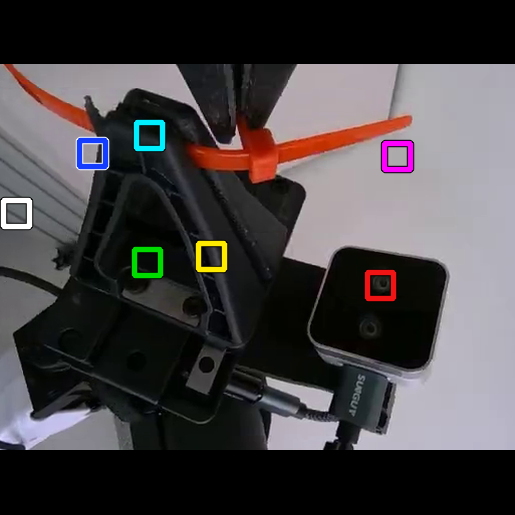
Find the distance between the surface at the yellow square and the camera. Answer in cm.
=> 10.0
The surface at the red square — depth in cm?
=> 13.9
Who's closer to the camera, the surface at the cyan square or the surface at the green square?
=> surface at the cyan square
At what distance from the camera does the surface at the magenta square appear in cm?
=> 92.4
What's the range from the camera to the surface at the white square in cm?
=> 68.6
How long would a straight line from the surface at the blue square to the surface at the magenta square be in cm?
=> 66.4
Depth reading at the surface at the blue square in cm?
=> 67.7
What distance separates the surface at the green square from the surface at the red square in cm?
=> 8.0
